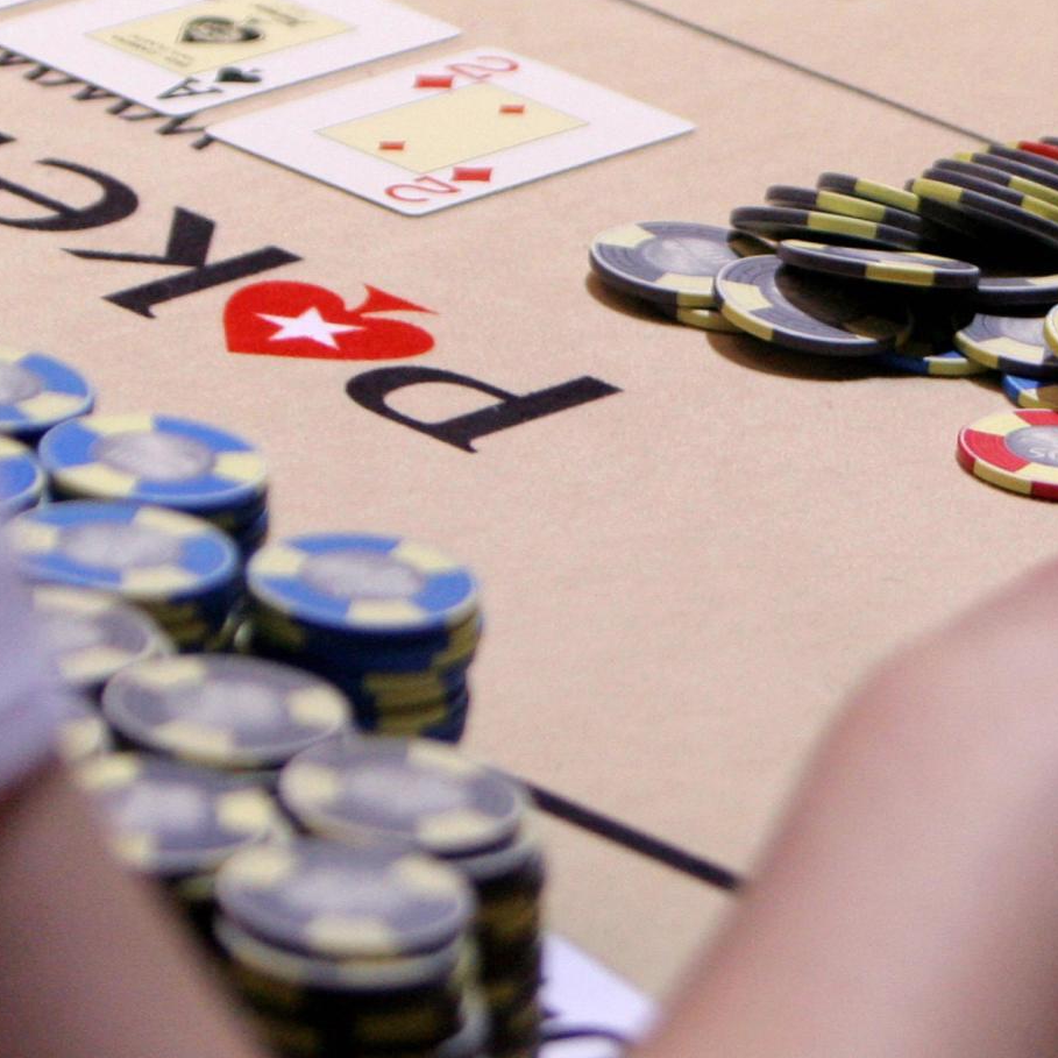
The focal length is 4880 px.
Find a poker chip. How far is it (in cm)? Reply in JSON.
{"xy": [345, 900], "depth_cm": 69.3}
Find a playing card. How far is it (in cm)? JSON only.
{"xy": [447, 129], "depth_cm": 106.0}
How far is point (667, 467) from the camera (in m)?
0.931
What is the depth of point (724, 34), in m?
1.140
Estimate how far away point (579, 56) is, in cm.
111.7
